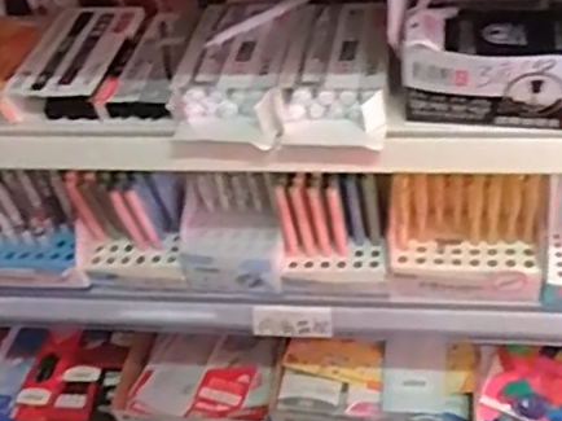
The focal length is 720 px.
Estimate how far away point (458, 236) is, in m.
0.717
